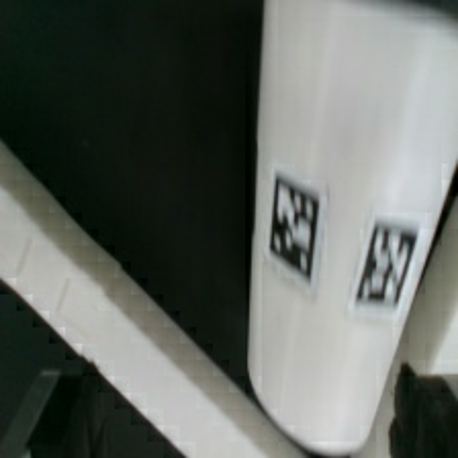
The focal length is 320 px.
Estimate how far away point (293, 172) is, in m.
0.122
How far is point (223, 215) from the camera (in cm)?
18.4
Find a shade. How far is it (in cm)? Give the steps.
Position in the image: (348, 205)
Edge pixels: (255, 223), (434, 232)
Span in pixels = sqrt((434 - 255)**2 + (232 - 223)**2) = 179 px
Physical span ~ 6.9 cm
Distance = focal length * physical span / span in pixels = 320 * 6.9 / 179 = 12.3 cm
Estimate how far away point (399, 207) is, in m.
0.112
